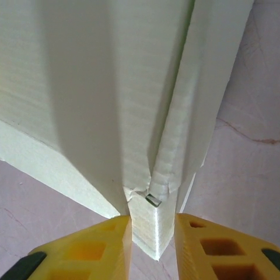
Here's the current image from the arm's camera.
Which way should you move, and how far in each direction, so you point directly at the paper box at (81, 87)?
2.7 cm to the left / 5.3 cm up

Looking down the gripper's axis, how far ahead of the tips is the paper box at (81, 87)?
1.7 cm

